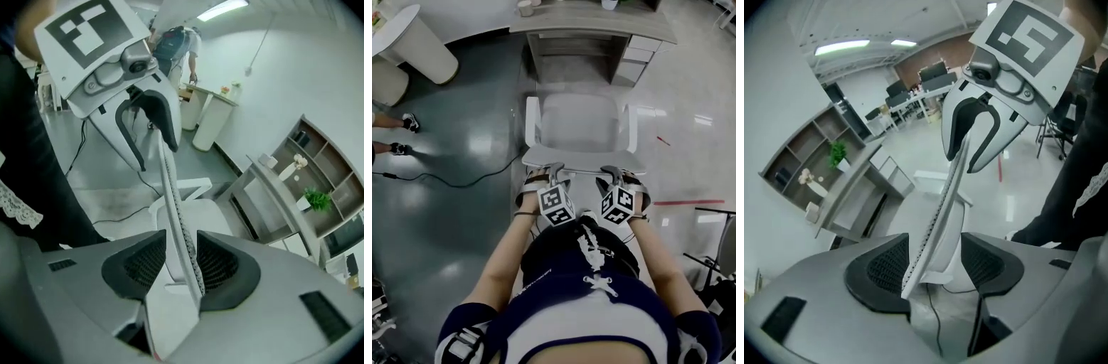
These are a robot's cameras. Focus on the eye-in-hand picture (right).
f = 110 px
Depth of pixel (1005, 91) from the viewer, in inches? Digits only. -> 2.8
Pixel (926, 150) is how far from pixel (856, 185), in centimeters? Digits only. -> 128.7
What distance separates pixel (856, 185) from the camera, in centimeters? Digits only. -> 111.5
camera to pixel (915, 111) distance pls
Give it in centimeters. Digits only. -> 399.7
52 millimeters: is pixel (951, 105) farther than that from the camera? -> yes
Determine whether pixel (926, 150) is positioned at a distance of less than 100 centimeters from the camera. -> no
